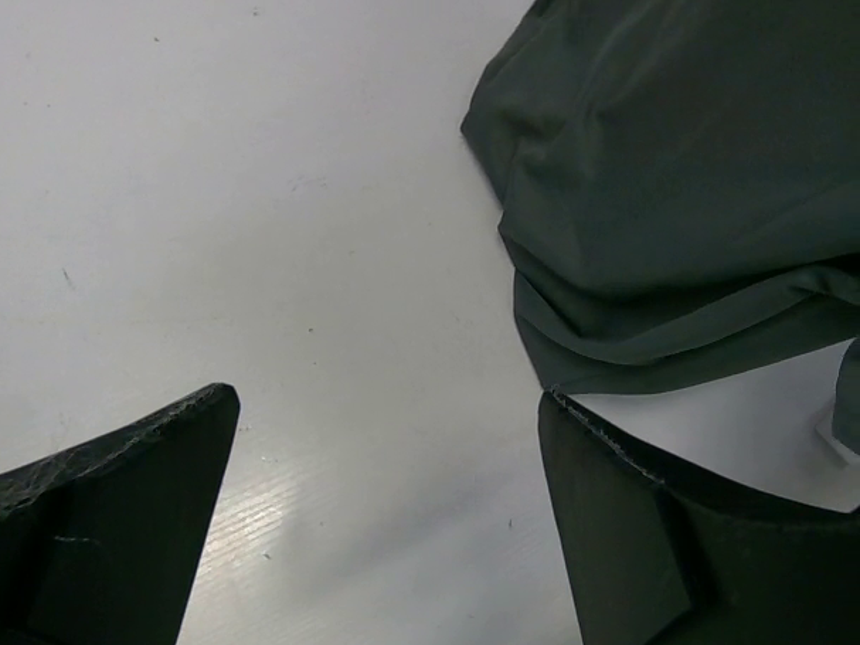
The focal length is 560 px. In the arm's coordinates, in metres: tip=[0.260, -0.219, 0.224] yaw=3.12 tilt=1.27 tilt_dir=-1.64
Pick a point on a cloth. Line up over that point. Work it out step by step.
Cloth: pixel (663, 139)
Where the gripper would land: (344, 491)
Error right in the image ~ 0.148 m
Error up in the image ~ 0.164 m
Image right, in the arm's axes = (cos(yaw), sin(yaw)) = (cos(3.12), sin(3.12)) = (-1.000, 0.022)
Image up, in the arm's axes = (-sin(yaw), cos(yaw)) = (-0.022, -1.000)
Move = error right * image right + error up * image up = 0.148 * (-1.000, 0.022) + 0.164 * (-0.022, -1.000) = (-0.152, -0.161) m
New position = tip + move = (0.260, -0.219) + (-0.152, -0.161) = (0.108, -0.380) m
Length of the move = sqrt((-0.152)**2 + (-0.161)**2) = 0.221 m
Lined up before moving (within 0.02 m)? 0.221 >= 0.02, so no
